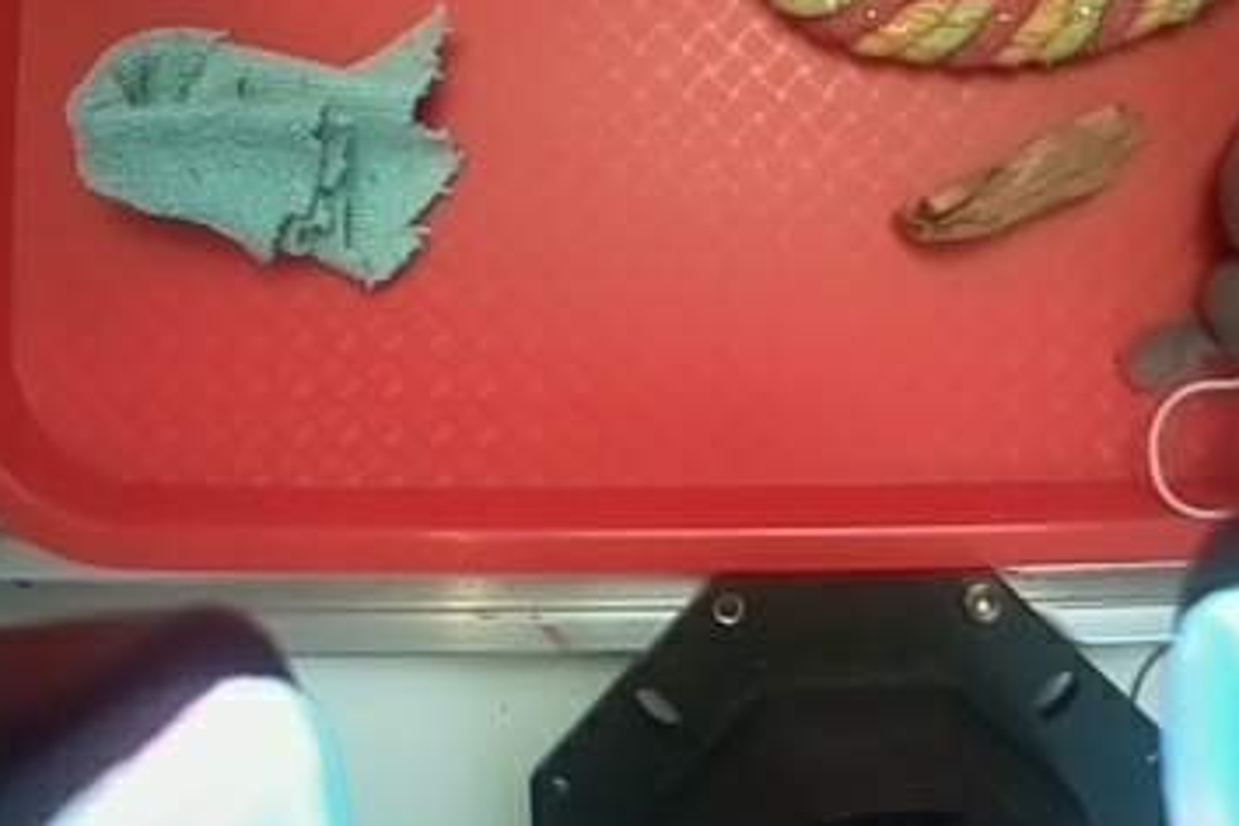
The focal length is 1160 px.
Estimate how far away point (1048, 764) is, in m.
0.258
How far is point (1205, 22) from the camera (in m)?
0.291
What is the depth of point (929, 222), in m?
0.280
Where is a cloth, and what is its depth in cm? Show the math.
Location: (260, 141)
Edges: (78, 168), (452, 146)
Apparent size = √((452 - 78)² + (168 - 146)²) = 375 px
Physical size ≈ 8.5 cm
Distance = focal length · physical size / apparent size = 1160 · 8.5 / 375 = 26.3 cm
